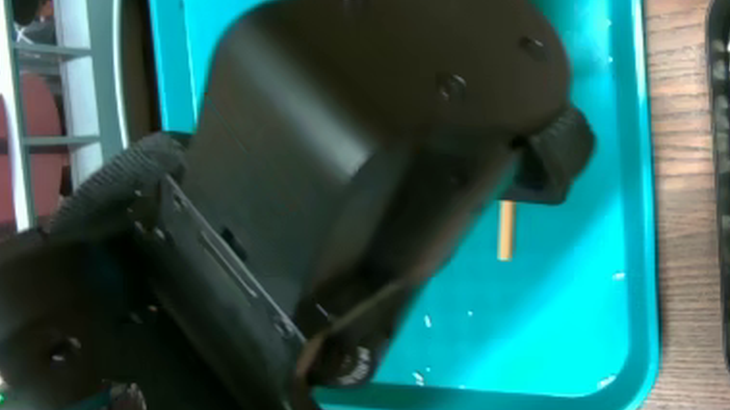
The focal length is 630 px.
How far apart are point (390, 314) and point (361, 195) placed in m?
0.064

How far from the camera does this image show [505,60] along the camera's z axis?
123mm

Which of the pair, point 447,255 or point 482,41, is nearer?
point 482,41

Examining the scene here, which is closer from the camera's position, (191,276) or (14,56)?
(191,276)

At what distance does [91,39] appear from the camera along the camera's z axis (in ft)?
1.311

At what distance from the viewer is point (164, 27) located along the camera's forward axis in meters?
0.423

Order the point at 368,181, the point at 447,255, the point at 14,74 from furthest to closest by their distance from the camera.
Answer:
the point at 14,74 > the point at 447,255 > the point at 368,181

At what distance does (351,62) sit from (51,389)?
3.46 inches

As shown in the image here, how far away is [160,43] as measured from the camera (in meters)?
0.422

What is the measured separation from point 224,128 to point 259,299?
0.040 metres

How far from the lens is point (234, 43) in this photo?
109 millimetres

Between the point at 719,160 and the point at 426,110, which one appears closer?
the point at 426,110

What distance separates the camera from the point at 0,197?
1.193 feet

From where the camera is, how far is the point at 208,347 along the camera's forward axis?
153mm

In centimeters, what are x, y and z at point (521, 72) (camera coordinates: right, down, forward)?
(3.2, -2.7, 12.4)

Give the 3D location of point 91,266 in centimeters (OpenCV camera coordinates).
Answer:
(-6.1, 1.4, 15.0)

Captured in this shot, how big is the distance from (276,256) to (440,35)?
5.4cm

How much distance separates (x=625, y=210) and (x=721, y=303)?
0.063 meters

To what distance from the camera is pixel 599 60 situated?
0.296 meters

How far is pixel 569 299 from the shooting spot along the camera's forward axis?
31.7cm

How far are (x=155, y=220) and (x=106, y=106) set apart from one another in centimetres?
27.6

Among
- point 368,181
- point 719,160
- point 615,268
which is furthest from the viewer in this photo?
point 615,268

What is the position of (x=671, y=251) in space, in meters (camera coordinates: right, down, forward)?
(0.151, 0.023, 0.291)
